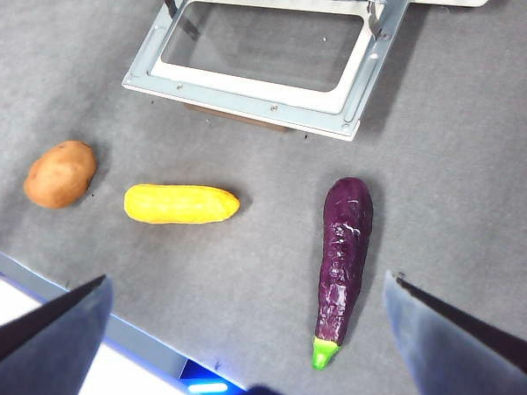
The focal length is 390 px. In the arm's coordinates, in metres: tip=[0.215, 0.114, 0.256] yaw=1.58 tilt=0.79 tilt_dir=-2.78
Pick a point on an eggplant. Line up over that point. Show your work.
Eggplant: pixel (343, 263)
Going straight down, the gripper lands at: (341, 330)
Error right in the image ≈ 0.009 m
Error up in the image ≈ 0.051 m
Image right, in the arm's axes = (cos(yaw), sin(yaw)) = (cos(1.58), sin(1.58)) = (-0.009, 1.000)
Image up, in the arm's axes = (-sin(yaw), cos(yaw)) = (-1.000, -0.009)
Move = error right × image right + error up × image up = 0.009 × (-0.009, 1.000) + 0.051 × (-1.000, -0.009) = (-0.051, 0.009) m
Goal = tip + move = (0.215, 0.114) + (-0.051, 0.009) = (0.164, 0.123) m
Length of the move = √((-0.051)² + 0.009²) = 0.052 m
Already lined up (within 0.02 m)? 0.052 ≥ 0.02, so no
